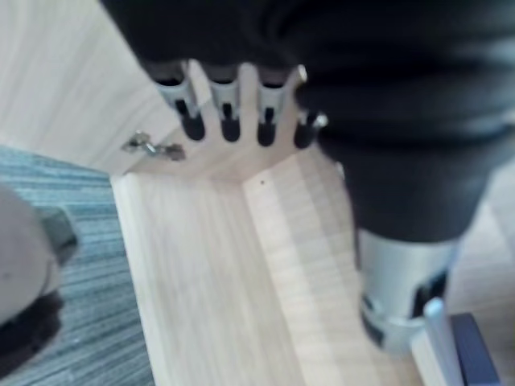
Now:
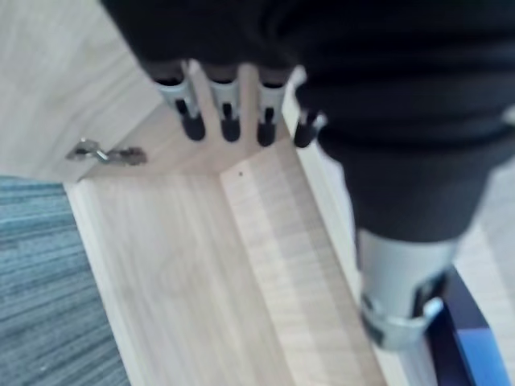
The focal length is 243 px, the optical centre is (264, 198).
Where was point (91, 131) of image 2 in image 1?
[145, 125]
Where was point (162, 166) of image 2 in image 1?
[195, 167]
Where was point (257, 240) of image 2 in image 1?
[275, 246]
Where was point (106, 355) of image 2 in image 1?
[132, 338]
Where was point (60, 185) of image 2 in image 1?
[107, 178]
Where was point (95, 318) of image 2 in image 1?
[126, 300]
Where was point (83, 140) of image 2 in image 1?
[138, 132]
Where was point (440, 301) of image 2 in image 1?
on the gripper
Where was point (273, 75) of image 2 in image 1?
on the gripper
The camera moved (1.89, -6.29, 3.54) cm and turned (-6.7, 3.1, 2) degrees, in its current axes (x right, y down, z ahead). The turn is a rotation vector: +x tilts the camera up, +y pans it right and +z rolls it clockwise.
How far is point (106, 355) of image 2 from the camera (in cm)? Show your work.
Match in image 1: (132, 338)
Lens distortion: small
Without the rotation = (132, 338) rotated by (6.7, -3.1, -2) degrees = (127, 310)
Disparity in y = 310 − 355 = -45 px
Pixels from centre = 310 − 198 = 112 px
Depth = (focal length × move down − pixels from centre × move ahead) / disparity = (243 × (-6.29) − 112 × 3.54) / (-45) = (-1528.47 − 396.48) / (-45) = -1924.95 / (-45) = 42.8 cm
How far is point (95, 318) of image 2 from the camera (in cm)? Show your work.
Match in image 1: (126, 300)
Lens distortion: small
Without the rotation = (126, 300) rotated by (6.7, -3.1, -2) degrees = (118, 275)
Disparity in y = 275 − 318 = -43 px
Pixels from centre = 275 − 198 = 77 px
Depth = (focal length × move down − pixels from centre × move ahead) / disparity = (243 × (-6.29) − 77 × 3.54) / (-43) = (-1528.47 − 272.58) / (-43) = -1801.05 / (-43) = 41.9 cm
